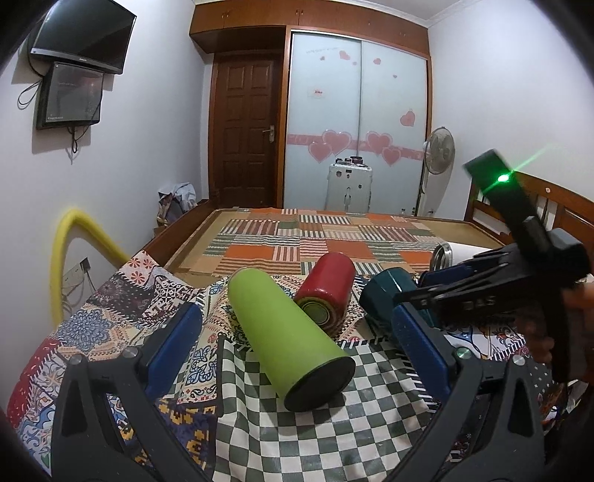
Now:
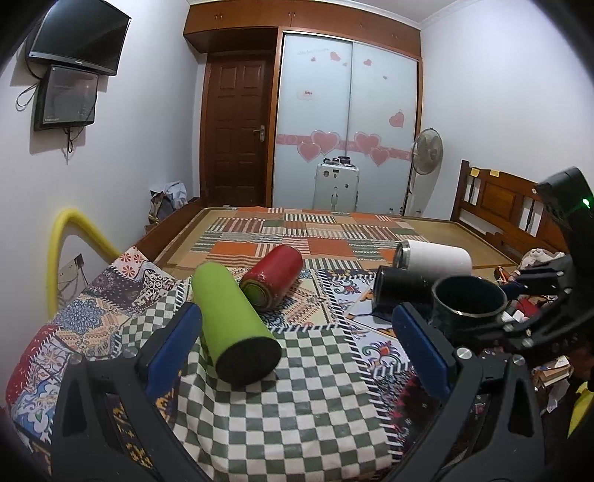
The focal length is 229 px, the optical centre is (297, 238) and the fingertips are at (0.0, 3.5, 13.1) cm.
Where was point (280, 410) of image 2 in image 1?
[339, 444]
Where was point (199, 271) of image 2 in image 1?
[234, 281]
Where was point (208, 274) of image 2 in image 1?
[247, 285]
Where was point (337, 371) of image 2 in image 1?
[394, 391]
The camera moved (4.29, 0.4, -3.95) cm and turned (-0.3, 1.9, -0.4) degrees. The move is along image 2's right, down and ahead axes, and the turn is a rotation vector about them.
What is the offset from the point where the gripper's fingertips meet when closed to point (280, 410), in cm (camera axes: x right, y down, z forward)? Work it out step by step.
Same point in image 1: (339, 444)
Lens distortion: too large to triangulate
Estimated depth ≈ 16.3 cm
Right of the camera ≈ -1.5 cm
Down from the camera ≈ 15.6 cm
Offset = (right, down, depth) - fingertips = (-1.5, 15.6, 16.3) - (0.0, 3.5, 13.1) = (-1.5, 12.1, 3.2) cm
Between the fingers? no
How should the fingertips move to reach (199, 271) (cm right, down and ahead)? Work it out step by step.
Same point in image 1: (234, 281)
Lens distortion: too large to triangulate
Estimated depth ≈ 28.2 cm
Right of the camera ≈ -13.0 cm
Down from the camera ≈ 4.3 cm
Offset = (right, down, depth) - fingertips = (-13.0, 4.3, 28.2) - (0.0, 3.5, 13.1) = (-13.0, 0.8, 15.1) cm
Between the fingers? no
